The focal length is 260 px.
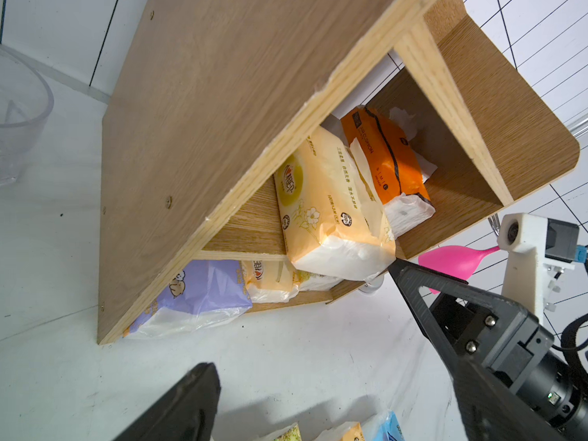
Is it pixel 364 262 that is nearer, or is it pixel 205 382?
pixel 205 382

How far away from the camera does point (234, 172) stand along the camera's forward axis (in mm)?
128

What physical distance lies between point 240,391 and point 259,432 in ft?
0.150

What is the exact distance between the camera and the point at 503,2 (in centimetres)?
37.0

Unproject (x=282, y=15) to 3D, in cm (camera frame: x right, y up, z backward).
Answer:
(-0.4, 8.4, -11.7)

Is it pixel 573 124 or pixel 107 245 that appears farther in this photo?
pixel 573 124

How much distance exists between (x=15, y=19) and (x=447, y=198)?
21.53 inches

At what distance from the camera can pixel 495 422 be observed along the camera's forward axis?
0.063 m

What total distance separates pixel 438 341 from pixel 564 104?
0.748m

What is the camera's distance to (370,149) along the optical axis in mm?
321

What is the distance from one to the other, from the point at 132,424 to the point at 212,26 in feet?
0.628

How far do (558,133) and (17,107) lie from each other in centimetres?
52.9

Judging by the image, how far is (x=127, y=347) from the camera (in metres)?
0.266

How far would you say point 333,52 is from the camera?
90mm

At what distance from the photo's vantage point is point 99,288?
0.276 meters

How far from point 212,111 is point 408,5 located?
0.112 m

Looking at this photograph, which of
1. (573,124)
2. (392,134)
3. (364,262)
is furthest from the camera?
(573,124)

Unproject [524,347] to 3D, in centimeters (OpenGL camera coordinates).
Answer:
(13.7, -7.1, -13.9)

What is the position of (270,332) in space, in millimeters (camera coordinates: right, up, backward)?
(-29, -146, -370)

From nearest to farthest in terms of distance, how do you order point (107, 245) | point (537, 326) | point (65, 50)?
point (537, 326), point (107, 245), point (65, 50)

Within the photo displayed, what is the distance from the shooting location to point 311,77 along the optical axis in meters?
0.097

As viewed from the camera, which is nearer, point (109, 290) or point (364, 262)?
point (364, 262)

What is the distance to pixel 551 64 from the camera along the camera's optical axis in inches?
18.28
